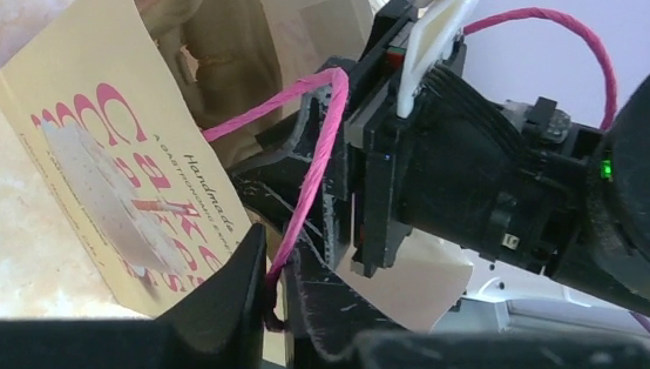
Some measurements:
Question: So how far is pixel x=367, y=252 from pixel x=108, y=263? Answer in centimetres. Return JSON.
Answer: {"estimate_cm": 24.8}

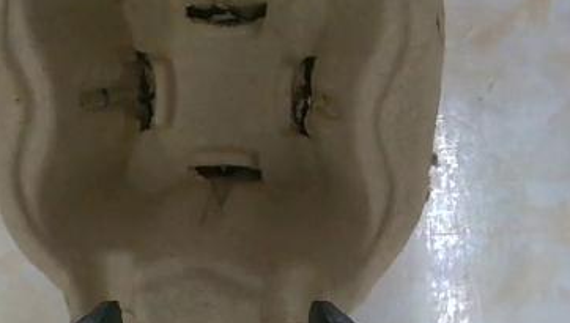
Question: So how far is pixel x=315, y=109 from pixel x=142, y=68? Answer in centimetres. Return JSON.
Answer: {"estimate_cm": 5.1}

